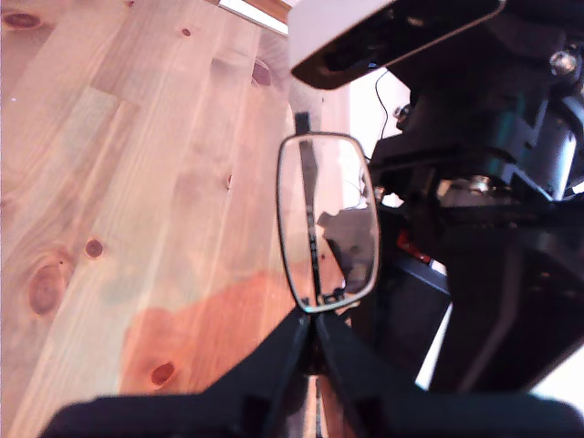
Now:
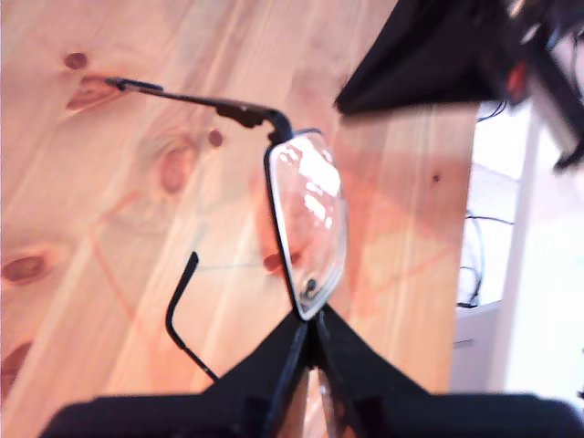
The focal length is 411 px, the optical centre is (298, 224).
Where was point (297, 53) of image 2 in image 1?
[179, 158]
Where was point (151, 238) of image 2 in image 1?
[19, 368]
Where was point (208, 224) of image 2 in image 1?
[86, 343]
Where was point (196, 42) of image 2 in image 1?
[72, 153]
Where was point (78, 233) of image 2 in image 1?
out of view
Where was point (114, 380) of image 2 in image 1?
out of view
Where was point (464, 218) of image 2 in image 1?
hidden
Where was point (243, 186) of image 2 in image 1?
[126, 296]
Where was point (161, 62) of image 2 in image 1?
[32, 176]
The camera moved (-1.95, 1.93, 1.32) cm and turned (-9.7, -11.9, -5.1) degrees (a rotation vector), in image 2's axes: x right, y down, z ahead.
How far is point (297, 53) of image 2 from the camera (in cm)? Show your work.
In image 1: (179, 158)
Lens distortion: small
Corrected for the turn = (179, 158) rotated by (9.7, 11.9, 5.1) degrees = (274, 81)
Disparity in y = 81 − 53 = 28 px
Pixels from centre = 81 − 224 = -143 px
Depth = (focal length × move down − pixels from centre × move ahead) ÷ disparity = (411 × 1.93 − (-143) × 1.32) ÷ 28 = (793.23 − (-188.76)) ÷ 28 = 981.99 ÷ 28 = 35.1 cm
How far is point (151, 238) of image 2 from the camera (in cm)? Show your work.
In image 1: (19, 368)
Lens distortion: small
Corrected for the turn = (19, 368) rotated by (9.7, 11.9, 5.1) degrees = (130, 265)
Disparity in y = 265 − 238 = 27 px
Pixels from centre = 265 − 224 = 41 px
Depth = (focal length × move down − pixels from centre × move ahead) ÷ disparity = (411 × 1.93 − 41 × 1.32) ÷ 27 = (793.23 − 54.12) ÷ 27 = 739.11 ÷ 27 = 27.4 cm
